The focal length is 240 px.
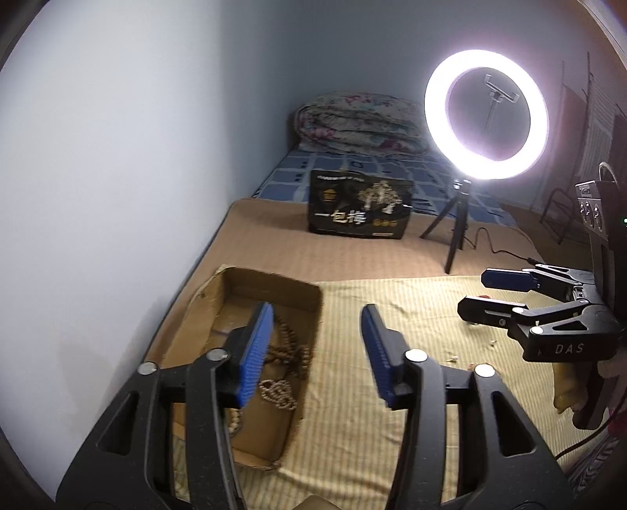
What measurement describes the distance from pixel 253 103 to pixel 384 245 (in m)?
0.579

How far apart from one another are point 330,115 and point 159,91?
2.975 ft

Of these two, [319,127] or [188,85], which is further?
[319,127]

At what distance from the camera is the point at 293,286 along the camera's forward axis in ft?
1.160

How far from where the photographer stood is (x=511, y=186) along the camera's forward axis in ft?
4.960

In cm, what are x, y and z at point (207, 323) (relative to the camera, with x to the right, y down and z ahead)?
(-16.1, 11.4, 32.5)

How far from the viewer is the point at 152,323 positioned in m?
0.331

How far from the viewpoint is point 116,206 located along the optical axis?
0.245m

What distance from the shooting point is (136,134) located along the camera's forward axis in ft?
0.821

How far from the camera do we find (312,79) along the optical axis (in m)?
1.215

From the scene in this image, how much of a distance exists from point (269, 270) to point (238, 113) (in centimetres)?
43.9

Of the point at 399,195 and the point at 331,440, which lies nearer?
the point at 331,440

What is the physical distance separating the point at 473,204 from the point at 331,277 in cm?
71.4

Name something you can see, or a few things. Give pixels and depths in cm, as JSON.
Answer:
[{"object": "black printed bag", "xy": [361, 208], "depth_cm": 52.5}, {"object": "tripod", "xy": [486, 118], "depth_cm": 31.6}, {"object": "folded quilt", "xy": [361, 126], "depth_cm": 105.5}, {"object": "open cardboard box", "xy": [270, 286], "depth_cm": 36.6}, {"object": "yellow striped cloth", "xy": [353, 405], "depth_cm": 26.2}]

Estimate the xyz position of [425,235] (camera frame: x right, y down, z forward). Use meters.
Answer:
(0.284, -0.031, 0.571)

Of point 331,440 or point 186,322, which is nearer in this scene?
point 331,440

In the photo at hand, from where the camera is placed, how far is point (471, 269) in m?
0.479

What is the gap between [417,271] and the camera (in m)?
0.471
